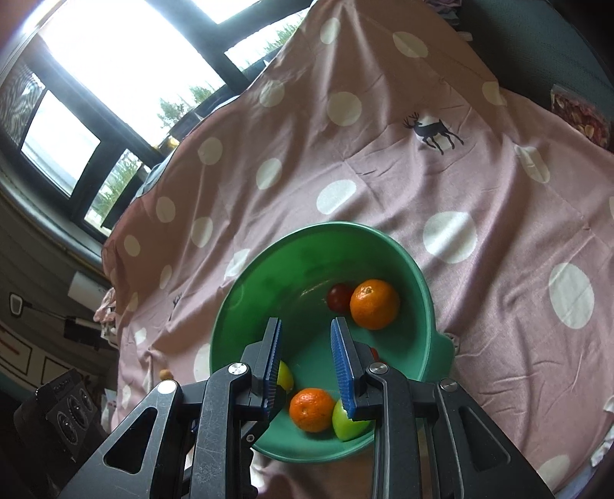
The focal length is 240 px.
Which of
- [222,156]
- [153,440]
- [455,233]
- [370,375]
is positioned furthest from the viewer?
[222,156]

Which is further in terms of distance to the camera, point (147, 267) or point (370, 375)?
point (147, 267)

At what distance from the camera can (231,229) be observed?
451mm

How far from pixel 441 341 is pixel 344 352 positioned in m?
0.071

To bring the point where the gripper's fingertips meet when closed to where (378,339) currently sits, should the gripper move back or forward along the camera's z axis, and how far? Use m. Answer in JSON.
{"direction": "forward", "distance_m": 0.080}

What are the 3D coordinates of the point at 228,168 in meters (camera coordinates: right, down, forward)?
(-0.174, -0.213, 0.481)

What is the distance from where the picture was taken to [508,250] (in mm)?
175

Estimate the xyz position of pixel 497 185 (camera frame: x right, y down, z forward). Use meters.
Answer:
(0.240, -0.099, 0.214)

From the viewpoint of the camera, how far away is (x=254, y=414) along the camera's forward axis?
0.215 feet

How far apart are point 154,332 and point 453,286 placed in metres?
0.592

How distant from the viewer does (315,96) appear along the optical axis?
1.258 ft

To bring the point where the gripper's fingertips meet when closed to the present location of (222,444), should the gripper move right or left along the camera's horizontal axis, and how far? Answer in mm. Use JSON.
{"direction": "left", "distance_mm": 22}

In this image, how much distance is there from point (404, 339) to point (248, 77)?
124.0 cm

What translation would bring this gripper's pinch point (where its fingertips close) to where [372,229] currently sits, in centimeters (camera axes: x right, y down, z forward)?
(5.0, -6.3, 5.0)

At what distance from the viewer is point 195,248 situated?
496mm

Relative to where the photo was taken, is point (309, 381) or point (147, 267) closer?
point (309, 381)

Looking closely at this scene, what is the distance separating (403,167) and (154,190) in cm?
58.5

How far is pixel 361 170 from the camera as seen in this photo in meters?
0.345

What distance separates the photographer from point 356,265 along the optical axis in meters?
0.238

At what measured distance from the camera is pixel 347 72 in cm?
32.8

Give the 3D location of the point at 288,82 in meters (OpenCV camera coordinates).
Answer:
(-0.037, -0.384, 0.394)

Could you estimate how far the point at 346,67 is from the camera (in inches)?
12.71

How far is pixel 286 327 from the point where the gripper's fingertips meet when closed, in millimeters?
146

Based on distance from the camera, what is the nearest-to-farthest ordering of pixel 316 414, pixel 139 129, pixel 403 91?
pixel 316 414 → pixel 403 91 → pixel 139 129

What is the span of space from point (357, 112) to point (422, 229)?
10.28 inches

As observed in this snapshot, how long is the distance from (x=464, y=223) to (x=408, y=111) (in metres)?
0.232

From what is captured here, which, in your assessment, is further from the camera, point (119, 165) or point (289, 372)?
point (119, 165)
